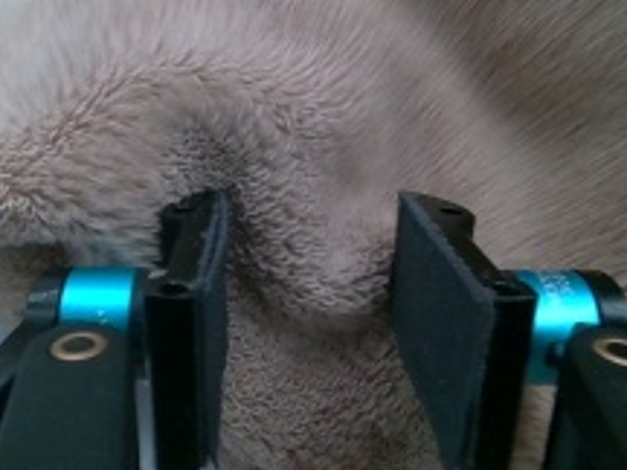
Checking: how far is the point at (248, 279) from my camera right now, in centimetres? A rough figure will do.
12 centimetres

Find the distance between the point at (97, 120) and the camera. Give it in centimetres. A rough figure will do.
11 centimetres

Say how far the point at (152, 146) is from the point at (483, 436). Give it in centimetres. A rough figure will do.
7 centimetres

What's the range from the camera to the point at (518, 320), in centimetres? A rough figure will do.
8 centimetres

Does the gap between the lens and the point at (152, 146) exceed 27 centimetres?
no

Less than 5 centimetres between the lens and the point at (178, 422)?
no

